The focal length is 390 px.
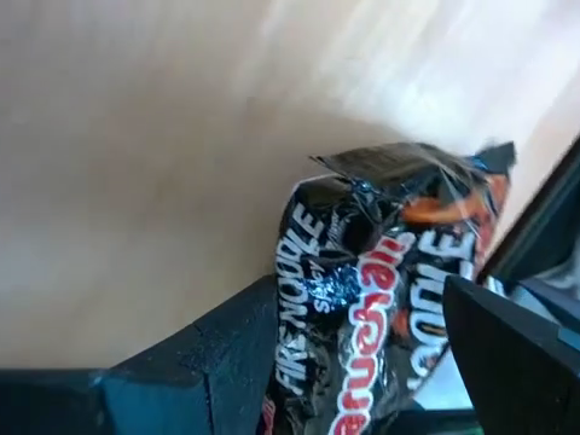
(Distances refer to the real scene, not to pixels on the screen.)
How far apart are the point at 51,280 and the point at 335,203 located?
0.242 feet

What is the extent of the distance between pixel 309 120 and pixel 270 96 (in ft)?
0.050

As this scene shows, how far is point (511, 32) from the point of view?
0.138m

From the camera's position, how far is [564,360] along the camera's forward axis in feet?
0.187

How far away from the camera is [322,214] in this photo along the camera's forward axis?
0.104m

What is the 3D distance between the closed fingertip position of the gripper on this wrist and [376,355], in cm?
2.0

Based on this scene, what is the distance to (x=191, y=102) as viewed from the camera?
0.097m

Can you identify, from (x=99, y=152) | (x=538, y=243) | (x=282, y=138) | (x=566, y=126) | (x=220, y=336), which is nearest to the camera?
(x=220, y=336)

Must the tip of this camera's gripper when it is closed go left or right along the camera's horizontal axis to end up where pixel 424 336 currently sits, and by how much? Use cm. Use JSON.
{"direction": "right", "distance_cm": 2.1}

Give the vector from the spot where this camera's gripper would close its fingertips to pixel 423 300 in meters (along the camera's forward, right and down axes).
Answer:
(0.004, 0.020, 0.004)

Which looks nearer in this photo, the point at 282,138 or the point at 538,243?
the point at 282,138

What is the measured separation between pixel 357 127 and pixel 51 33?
8.2 centimetres

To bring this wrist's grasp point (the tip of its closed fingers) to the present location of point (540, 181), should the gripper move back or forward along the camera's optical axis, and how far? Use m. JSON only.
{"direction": "forward", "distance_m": 0.099}

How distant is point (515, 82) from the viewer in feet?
0.504

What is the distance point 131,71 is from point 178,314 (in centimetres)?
7.4

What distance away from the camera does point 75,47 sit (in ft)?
0.266

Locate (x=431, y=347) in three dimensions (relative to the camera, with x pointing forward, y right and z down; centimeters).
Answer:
(11.7, 4.4, 4.0)

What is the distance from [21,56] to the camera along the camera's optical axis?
0.255ft

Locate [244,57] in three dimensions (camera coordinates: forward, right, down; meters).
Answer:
(0.097, -0.011, -0.039)

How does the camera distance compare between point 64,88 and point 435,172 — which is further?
point 435,172

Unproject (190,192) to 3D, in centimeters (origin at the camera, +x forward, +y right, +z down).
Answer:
(10.8, -2.7, -0.7)

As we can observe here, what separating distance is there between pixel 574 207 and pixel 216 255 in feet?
0.765

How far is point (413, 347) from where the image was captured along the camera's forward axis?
0.115m

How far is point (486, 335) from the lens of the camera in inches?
3.07

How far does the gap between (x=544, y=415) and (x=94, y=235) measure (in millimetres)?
103

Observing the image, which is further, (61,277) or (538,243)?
(538,243)

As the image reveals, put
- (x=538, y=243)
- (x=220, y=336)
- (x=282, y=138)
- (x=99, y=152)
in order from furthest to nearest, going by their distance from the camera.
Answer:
(x=538, y=243) → (x=282, y=138) → (x=99, y=152) → (x=220, y=336)
